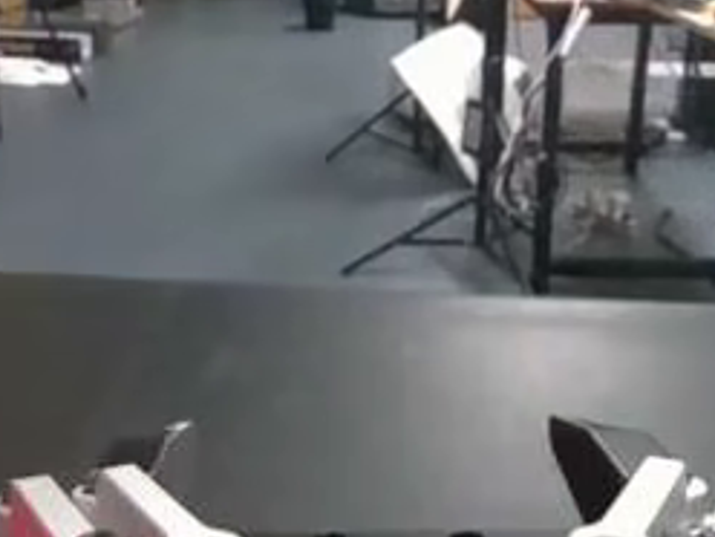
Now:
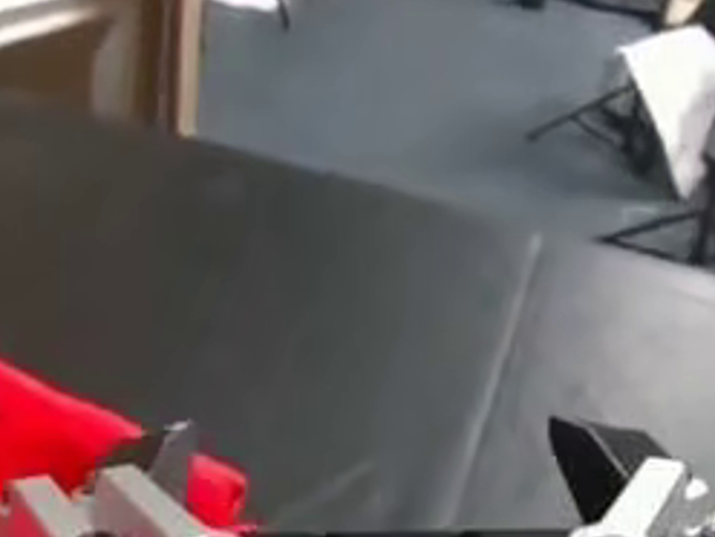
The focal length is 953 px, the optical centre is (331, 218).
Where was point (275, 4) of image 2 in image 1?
[68, 76]
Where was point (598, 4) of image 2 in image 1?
[382, 13]
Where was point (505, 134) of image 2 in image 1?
[307, 157]
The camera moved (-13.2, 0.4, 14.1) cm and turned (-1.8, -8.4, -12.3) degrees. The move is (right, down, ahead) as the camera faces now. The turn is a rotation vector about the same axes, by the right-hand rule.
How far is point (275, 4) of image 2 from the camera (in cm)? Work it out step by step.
Same point in image 1: (68, 76)
Lens distortion: small
Corrected for the turn = (68, 76) rotated by (1.8, 8.4, 12.3) degrees = (250, 13)
Shift in x = 250 - 275 = -25 px
Pixels from centre = 250 - 331 = -81 px
Depth = (focal length × move right - pixels from centre × move ahead) / shift = (953 × (-13.2) - (-81) × 14.1) / (-25) = (-12579.6 - (-1142.1)) / (-25) = -11437.5 / (-25) = 457.5 cm
